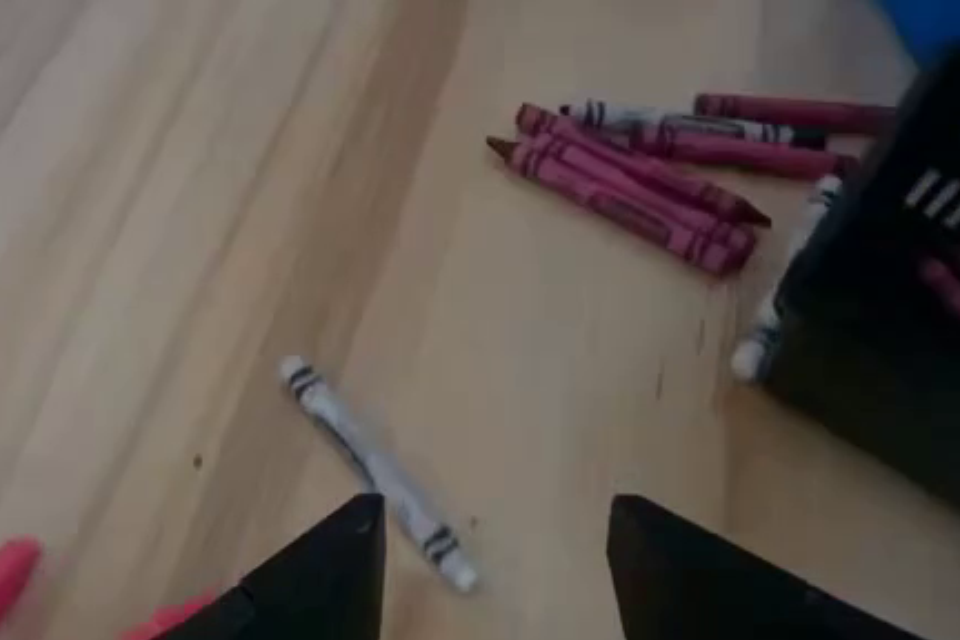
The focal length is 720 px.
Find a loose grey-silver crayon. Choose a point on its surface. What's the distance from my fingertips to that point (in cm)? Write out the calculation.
Where the fingertips would meet: at (504, 532), depth ~ 11.0 cm
Loose grey-silver crayon: at (378, 472), depth ~ 19.9 cm
Ahead = object depth - fingertip depth = 19.9 - 11.0 = 8.9 cm
Right of the fingertips ~ -2.6 cm
Down from the fingertips ~ -0.1 cm
Straight-line distance = sqrt(ahead**2 + right**2 + down**2) = sqrt(8.9**2 + (-2.6)**2 + (-0.1)**2) = 9.3 cm
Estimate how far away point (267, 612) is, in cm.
6.8
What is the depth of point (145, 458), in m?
0.20
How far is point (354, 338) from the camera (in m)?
0.22
